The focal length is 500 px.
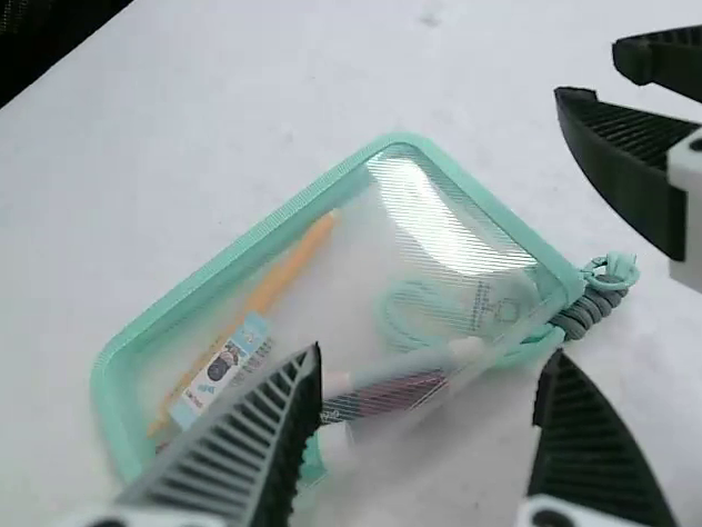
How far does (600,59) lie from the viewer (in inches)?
11.92

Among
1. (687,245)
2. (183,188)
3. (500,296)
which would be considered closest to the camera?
(687,245)

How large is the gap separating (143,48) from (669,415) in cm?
40.6

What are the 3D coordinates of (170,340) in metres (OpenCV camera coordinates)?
(-0.101, 0.043, 0.281)

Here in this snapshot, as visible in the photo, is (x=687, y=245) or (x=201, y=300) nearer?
(x=687, y=245)

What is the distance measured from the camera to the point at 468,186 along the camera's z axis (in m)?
0.284

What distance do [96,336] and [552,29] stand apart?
335 mm

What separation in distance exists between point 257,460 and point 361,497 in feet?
0.526

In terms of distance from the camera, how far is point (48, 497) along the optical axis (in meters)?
0.258

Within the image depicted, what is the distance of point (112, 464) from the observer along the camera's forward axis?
26.0 centimetres

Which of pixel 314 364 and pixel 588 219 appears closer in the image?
pixel 314 364

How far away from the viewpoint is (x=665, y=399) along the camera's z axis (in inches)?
8.87

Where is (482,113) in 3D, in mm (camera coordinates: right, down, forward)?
(79, -90, 302)

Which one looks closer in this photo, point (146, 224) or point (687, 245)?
point (687, 245)

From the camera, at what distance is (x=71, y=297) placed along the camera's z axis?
1.002 feet

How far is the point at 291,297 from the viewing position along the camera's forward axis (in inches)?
10.89

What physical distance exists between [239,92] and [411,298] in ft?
0.625

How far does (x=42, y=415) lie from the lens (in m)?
0.278

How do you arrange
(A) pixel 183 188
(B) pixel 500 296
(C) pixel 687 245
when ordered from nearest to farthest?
(C) pixel 687 245, (B) pixel 500 296, (A) pixel 183 188

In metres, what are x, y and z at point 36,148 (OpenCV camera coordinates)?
(-0.224, -0.082, 0.359)

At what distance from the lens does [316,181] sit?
30.5cm

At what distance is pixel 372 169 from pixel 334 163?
24mm
